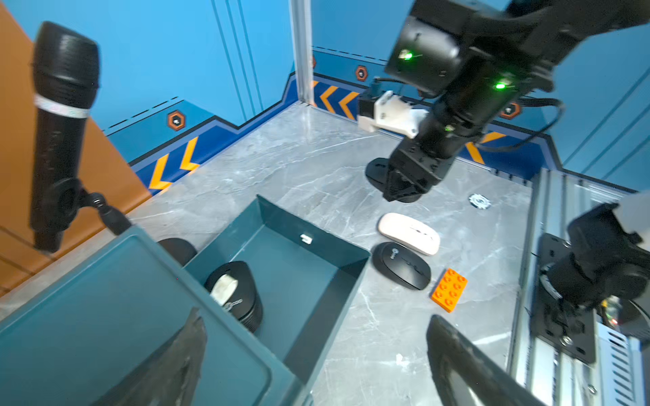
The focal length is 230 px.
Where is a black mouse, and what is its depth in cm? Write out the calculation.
Position in the image: (398, 263)
Edge pixels: (393, 279), (411, 250)
Size in the image = sqrt((411 - 393)**2 + (279 - 250)**2) = 34 px
Real size ~ 5.7 cm
Depth = focal length * real size / size in the image = 230 * 5.7 / 34 = 38.6 cm
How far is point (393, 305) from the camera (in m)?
0.367
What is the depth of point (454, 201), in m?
0.501
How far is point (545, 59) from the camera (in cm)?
17.0
